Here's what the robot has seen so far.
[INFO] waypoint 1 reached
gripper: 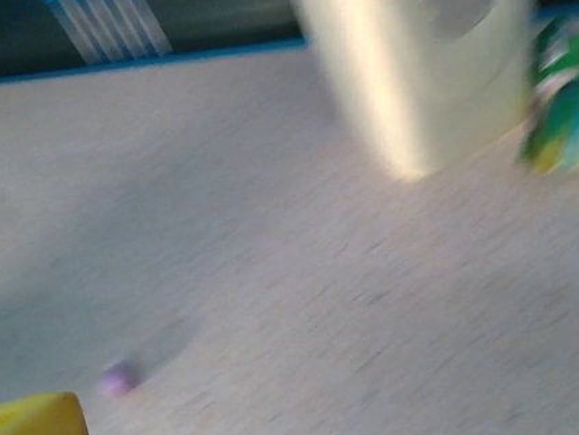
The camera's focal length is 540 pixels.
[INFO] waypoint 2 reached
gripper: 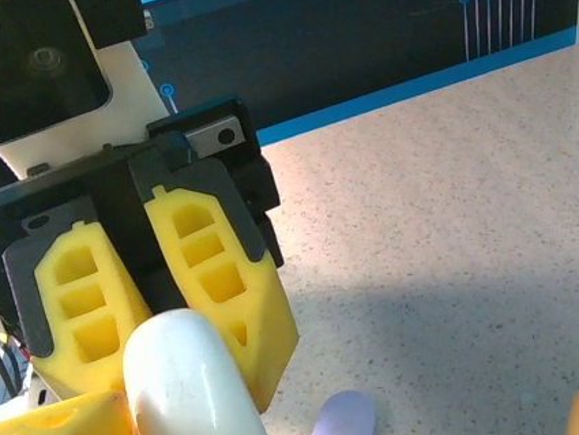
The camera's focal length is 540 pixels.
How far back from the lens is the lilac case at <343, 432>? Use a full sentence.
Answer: The distance from the camera to the lilac case at <343, 432> is 0.348 m.
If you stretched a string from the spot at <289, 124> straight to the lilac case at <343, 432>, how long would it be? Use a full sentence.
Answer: Between the spot at <289, 124> and the lilac case at <343, 432>, the distance is 0.505 m.
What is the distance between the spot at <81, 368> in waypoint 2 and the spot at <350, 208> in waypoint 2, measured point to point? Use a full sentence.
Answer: The actual distance between the spot at <81, 368> in waypoint 2 and the spot at <350, 208> in waypoint 2 is close to 0.460 m.
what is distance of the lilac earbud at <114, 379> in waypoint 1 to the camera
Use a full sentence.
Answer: Along the camera's viewing axis, the lilac earbud at <114, 379> in waypoint 1 is 0.336 m out.
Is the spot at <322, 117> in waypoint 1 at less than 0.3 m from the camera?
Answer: no
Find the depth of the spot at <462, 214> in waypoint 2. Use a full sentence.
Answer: The z-distance from the camera to the spot at <462, 214> in waypoint 2 is 0.518 m.
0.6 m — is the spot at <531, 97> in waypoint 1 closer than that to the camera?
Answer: yes
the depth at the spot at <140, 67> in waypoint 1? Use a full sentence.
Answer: The depth of the spot at <140, 67> in waypoint 1 is 0.640 m.
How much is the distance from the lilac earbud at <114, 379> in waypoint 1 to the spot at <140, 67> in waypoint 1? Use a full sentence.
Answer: The distance from the lilac earbud at <114, 379> in waypoint 1 to the spot at <140, 67> in waypoint 1 is 0.414 m.
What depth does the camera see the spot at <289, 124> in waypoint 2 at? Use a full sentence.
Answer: The spot at <289, 124> in waypoint 2 is at a depth of 0.770 m.
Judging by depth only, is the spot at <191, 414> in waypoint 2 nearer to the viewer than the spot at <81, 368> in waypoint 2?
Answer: yes
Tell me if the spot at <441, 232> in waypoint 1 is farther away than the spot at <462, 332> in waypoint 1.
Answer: yes
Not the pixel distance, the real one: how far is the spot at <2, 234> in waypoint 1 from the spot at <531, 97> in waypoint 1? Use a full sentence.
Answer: The real-world distance between the spot at <2, 234> in waypoint 1 and the spot at <531, 97> in waypoint 1 is approximately 0.461 m.
